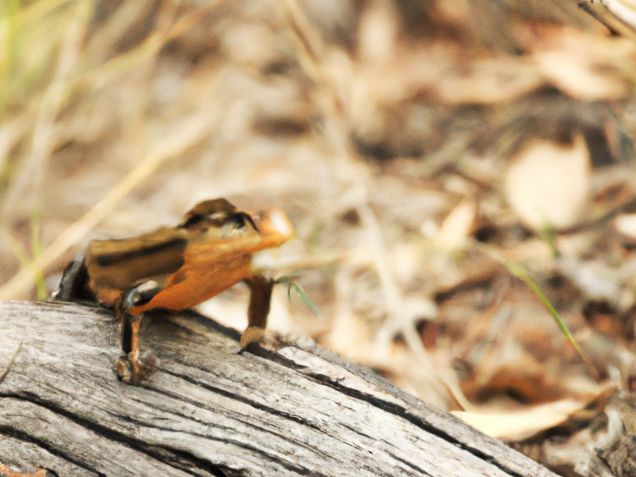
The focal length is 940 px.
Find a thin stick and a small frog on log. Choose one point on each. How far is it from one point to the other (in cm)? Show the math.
Thin stick: at (4, 372), depth ~ 17.9 cm
Small frog on log: at (179, 272), depth ~ 17.1 cm
Offset in the image plane ~ 4.0 cm
Depth offset = 17.9 - 17.1 = 0.8 cm
Distance = sqrt(offset in the image plane**2 + depth offset**2) = sqrt(4.0**2 + 0.8**2) = 4.1 cm
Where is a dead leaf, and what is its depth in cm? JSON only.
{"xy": [521, 419], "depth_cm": 20.6}
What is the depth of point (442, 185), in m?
0.289
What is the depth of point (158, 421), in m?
0.175
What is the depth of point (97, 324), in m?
0.189
